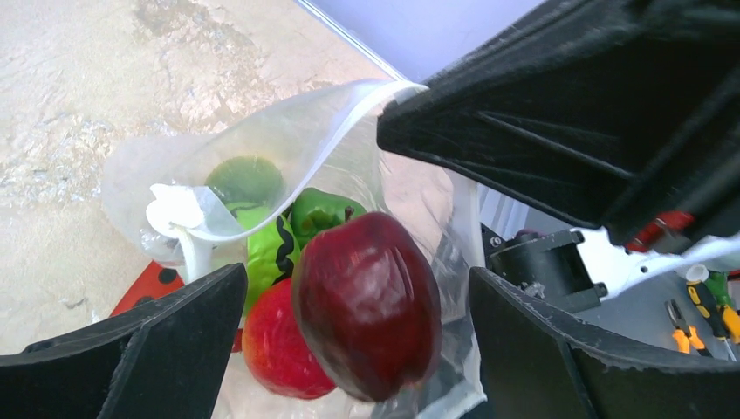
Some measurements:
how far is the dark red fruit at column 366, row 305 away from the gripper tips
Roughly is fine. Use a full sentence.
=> Distance from the claw tips to the dark red fruit at column 366, row 305 is estimated at 2 cm.
